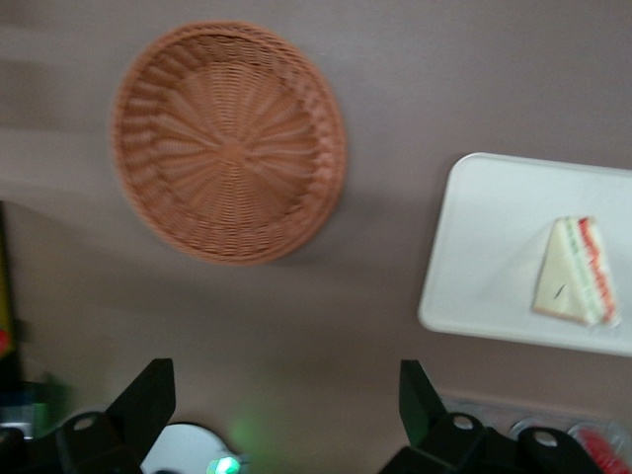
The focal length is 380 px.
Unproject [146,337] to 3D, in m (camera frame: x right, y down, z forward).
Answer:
(-0.285, 0.157, 0.631)

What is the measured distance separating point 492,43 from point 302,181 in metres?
0.286

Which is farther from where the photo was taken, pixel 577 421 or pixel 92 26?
pixel 577 421

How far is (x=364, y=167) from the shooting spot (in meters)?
0.518

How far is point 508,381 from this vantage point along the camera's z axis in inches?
24.19

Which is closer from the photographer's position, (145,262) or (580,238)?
(580,238)

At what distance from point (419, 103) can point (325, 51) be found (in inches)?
5.29

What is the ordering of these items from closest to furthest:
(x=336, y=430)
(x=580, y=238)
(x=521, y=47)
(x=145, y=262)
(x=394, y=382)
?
(x=521, y=47) < (x=580, y=238) < (x=145, y=262) < (x=394, y=382) < (x=336, y=430)

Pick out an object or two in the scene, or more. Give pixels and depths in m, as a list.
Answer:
- tray (494, 248): 0.542 m
- basket (229, 143): 0.508 m
- sandwich (575, 272): 0.543 m

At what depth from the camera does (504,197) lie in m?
0.518

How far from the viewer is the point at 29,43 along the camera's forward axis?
494 millimetres

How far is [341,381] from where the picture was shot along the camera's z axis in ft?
2.085

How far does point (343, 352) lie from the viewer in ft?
2.022

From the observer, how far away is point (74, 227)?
57.5 centimetres

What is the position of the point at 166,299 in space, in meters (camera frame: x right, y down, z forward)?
(-0.241, 0.091, 0.605)

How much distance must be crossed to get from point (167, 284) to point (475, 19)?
0.557 metres

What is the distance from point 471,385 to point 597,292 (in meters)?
0.238

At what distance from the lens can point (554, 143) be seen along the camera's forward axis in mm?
494
